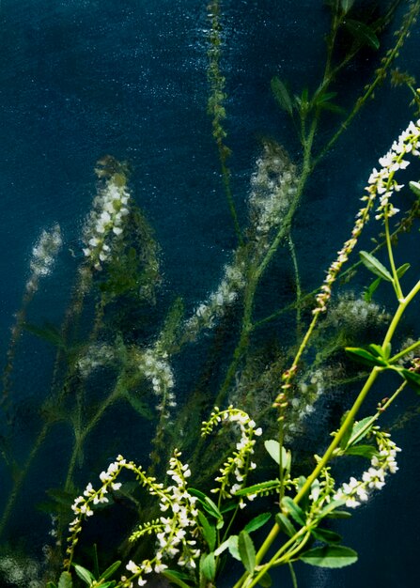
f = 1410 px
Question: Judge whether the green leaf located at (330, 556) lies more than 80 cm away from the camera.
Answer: no

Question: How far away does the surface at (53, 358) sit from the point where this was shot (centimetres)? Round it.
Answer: 76

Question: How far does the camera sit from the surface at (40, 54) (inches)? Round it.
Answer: 29

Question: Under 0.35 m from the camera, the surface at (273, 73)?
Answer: no

